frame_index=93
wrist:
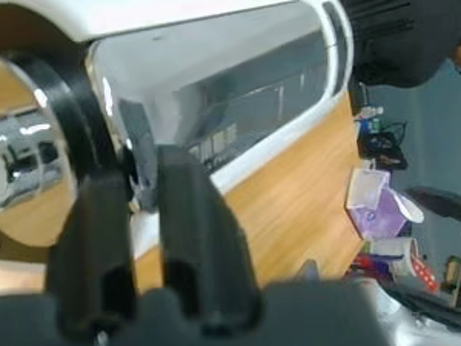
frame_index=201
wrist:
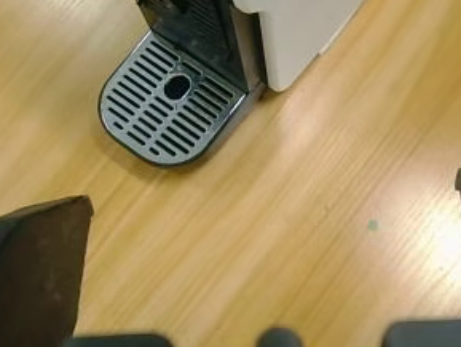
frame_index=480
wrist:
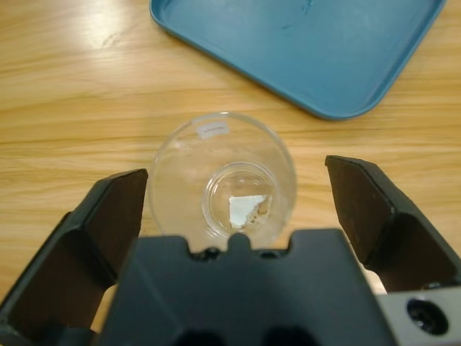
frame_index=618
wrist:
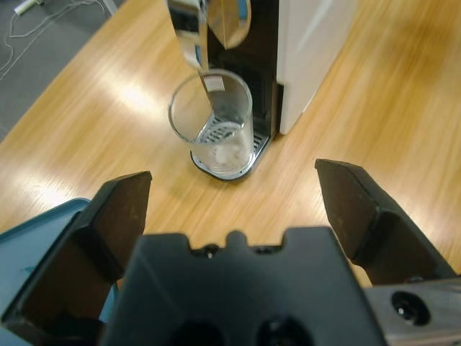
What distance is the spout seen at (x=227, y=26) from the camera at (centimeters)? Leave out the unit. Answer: 13.3
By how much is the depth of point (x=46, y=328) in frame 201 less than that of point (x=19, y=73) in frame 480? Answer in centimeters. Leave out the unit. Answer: 17.8
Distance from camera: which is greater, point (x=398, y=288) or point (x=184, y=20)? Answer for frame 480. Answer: point (x=184, y=20)
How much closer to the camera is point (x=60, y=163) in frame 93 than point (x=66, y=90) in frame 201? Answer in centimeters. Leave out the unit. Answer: 23.9
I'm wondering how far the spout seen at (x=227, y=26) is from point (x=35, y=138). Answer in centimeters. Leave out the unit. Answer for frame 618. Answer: 38.7
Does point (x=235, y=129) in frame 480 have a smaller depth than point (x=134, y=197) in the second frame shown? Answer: Yes
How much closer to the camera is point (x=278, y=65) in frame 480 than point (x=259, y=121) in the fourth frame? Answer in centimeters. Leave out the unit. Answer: 3.2
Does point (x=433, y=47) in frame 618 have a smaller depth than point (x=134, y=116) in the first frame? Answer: No
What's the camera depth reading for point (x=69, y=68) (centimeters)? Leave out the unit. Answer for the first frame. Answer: 12.6
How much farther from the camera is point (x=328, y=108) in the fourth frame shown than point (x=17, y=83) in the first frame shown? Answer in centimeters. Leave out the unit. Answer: 15.9
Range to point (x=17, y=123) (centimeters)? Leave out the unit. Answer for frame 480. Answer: 25.9
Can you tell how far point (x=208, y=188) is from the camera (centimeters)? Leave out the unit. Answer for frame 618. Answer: 27.5
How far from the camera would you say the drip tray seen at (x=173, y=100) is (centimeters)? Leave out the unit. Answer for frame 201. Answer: 32.5
